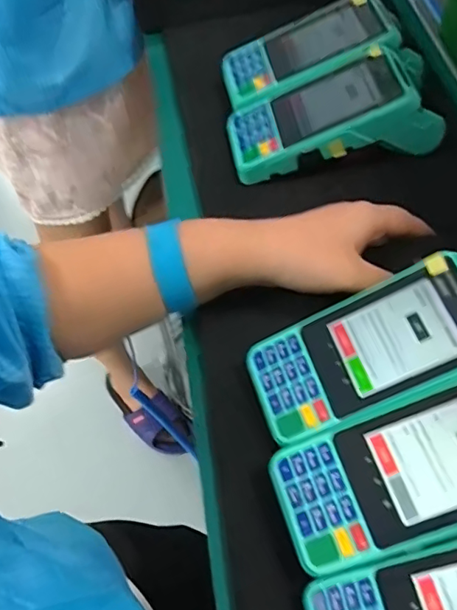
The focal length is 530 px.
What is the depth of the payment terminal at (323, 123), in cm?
44.6
